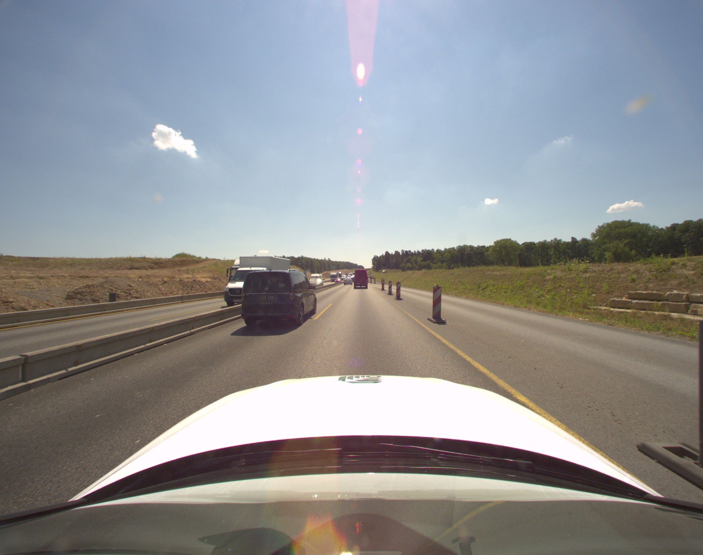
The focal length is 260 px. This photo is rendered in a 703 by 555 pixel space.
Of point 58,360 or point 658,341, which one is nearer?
point 58,360

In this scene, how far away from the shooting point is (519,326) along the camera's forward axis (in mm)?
7950

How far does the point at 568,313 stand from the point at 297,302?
11429 millimetres

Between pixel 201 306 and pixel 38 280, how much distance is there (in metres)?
36.2

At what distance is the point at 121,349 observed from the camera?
5222 millimetres

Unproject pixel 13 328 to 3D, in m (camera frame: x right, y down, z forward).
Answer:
(-11.38, 1.73, 8.72)

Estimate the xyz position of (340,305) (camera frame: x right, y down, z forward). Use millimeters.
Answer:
(-901, 1606, 14765)

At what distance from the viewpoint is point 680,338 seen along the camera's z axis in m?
6.31

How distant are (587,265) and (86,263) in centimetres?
8250

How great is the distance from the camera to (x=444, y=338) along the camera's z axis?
6.34 m

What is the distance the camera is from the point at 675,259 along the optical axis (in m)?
11.9

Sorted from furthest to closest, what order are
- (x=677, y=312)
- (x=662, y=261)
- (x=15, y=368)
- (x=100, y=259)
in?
1. (x=100, y=259)
2. (x=662, y=261)
3. (x=677, y=312)
4. (x=15, y=368)

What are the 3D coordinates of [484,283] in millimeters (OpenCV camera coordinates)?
(12084, 726, 24792)

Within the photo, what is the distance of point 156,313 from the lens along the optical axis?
39.8ft

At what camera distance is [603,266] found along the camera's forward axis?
14885 mm

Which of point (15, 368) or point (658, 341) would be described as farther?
point (658, 341)

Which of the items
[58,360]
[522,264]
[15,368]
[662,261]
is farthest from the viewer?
[522,264]

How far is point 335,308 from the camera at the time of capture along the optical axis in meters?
13.0

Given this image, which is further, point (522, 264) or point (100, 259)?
point (100, 259)

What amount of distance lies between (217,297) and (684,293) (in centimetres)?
2653

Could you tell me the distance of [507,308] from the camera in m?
12.4

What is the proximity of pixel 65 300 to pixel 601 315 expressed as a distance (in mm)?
29628

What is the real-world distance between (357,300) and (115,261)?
69.2 m
